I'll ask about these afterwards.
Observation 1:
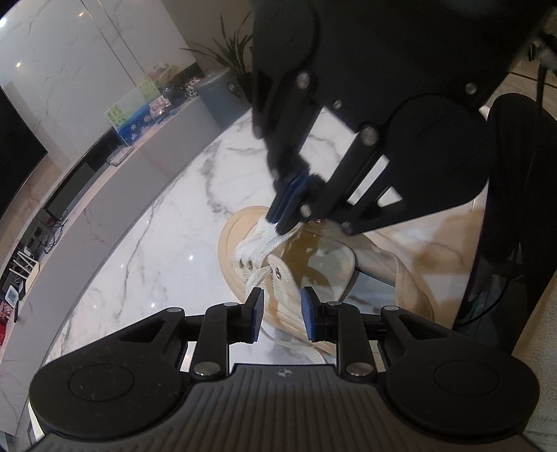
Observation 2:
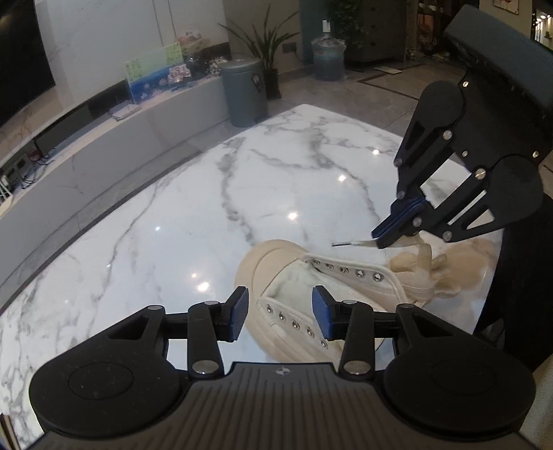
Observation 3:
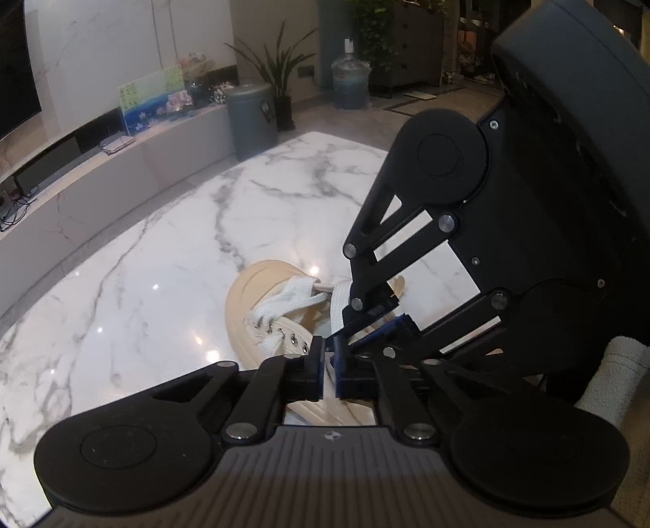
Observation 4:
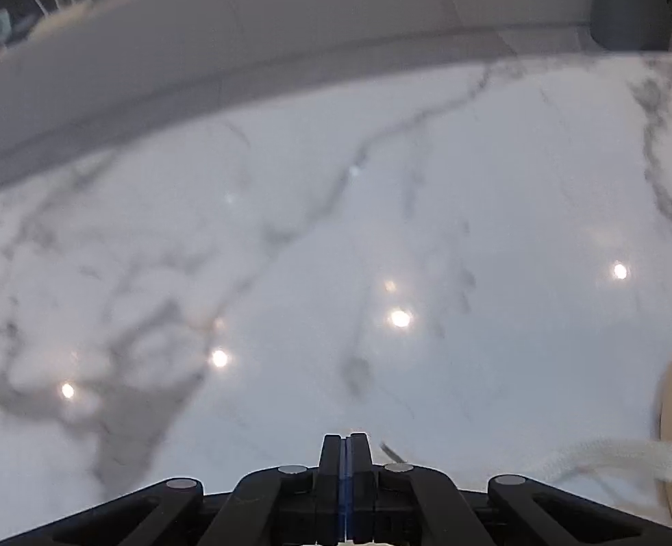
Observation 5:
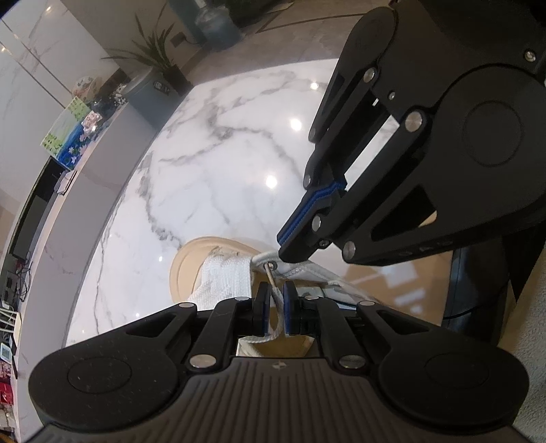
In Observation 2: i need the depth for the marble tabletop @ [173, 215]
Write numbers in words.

forty-one centimetres

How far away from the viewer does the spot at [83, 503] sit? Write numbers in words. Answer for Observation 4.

twenty-two centimetres

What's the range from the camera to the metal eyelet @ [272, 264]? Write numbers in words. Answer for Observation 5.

sixteen centimetres

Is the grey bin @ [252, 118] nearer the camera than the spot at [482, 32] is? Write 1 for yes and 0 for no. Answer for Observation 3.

1

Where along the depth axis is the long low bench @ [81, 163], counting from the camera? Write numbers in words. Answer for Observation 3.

one hundred twelve centimetres

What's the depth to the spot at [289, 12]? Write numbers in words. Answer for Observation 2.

one hundred fifty-one centimetres

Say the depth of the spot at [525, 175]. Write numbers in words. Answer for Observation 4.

thirty-two centimetres

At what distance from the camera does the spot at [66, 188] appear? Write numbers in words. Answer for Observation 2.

one hundred one centimetres

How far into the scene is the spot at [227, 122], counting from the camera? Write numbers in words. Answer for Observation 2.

one hundred fifty-one centimetres

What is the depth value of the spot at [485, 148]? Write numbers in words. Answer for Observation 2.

thirteen centimetres

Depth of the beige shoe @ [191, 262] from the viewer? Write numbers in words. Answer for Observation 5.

twenty-three centimetres

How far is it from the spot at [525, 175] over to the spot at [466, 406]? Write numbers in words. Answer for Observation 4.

seventeen centimetres

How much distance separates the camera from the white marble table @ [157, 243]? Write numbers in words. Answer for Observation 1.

forty-two centimetres

